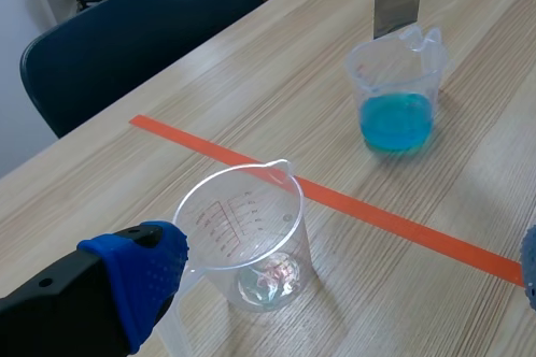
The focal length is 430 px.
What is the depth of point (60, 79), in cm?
60.6
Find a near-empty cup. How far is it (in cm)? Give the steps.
Location: (244, 238)
Endpoints: (188, 193), (262, 310)
Size in the image = √((262 − 188)² + (310 − 193)²) = 138 px
True size ≈ 10.8 cm
Depth = focal length × true size ÷ size in the image = 430 × 10.8 ÷ 138 = 33.7 cm
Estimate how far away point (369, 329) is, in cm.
31.5
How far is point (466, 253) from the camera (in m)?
0.344
